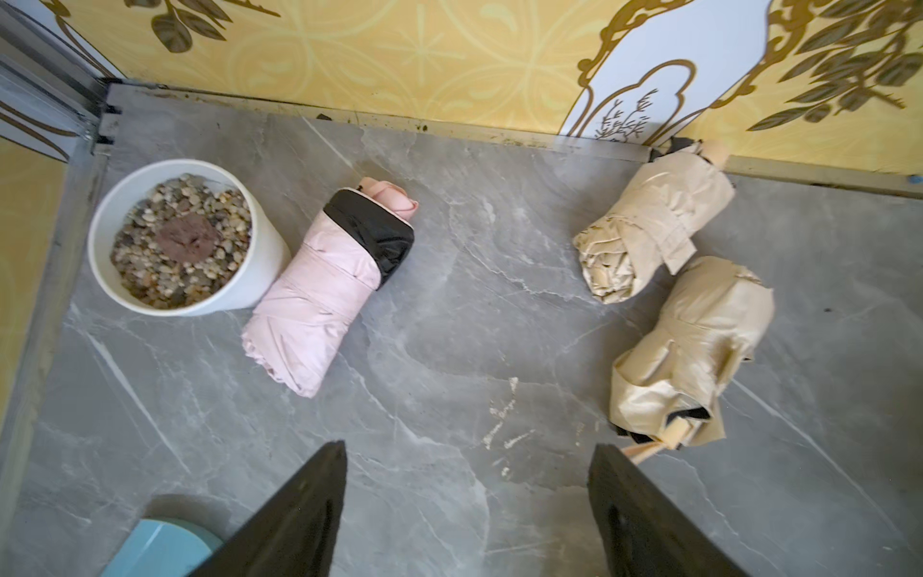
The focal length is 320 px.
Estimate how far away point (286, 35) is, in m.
0.252
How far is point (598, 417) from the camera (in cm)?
29.1
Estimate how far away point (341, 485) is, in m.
0.095
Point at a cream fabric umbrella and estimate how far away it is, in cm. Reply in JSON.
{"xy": [680, 189], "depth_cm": 27.3}
